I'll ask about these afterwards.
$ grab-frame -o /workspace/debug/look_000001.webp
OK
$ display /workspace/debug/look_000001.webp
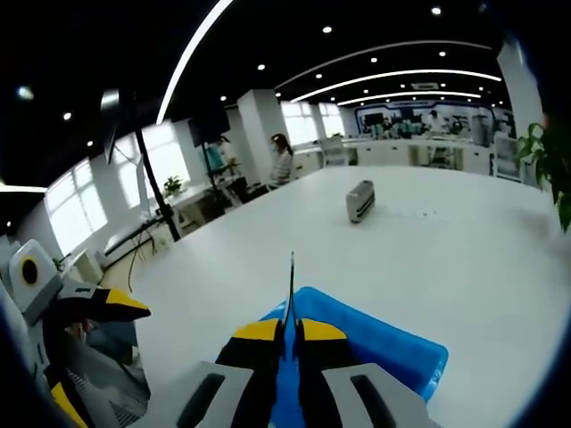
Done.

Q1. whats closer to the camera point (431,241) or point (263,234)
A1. point (431,241)

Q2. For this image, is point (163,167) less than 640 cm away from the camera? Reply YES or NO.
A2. YES

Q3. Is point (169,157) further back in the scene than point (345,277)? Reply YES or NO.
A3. YES

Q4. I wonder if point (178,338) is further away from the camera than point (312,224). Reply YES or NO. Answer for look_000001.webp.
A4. NO

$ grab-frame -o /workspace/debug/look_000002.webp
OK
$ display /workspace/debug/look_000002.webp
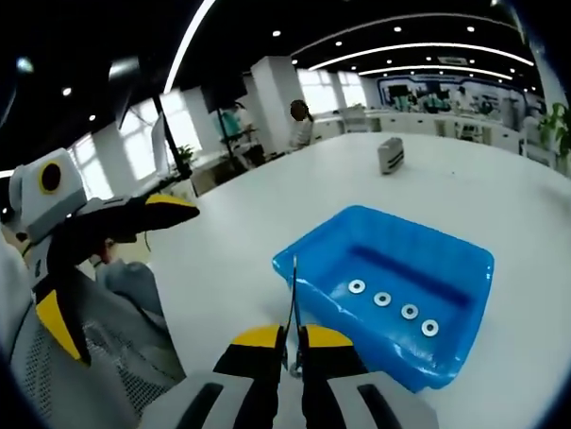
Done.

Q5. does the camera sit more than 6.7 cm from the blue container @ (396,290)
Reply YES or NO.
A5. YES

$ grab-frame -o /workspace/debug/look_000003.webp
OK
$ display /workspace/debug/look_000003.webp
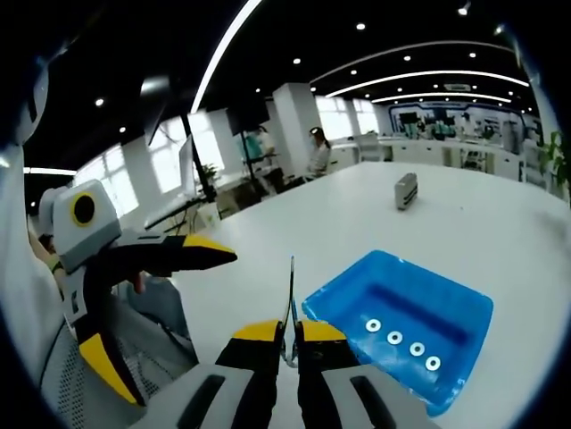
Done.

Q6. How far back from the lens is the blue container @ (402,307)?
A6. 17.8 cm

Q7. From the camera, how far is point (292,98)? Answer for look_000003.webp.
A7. 337.5 cm

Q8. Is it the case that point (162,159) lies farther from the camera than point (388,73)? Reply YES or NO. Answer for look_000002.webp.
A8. NO

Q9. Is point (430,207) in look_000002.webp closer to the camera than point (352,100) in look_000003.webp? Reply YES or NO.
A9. YES

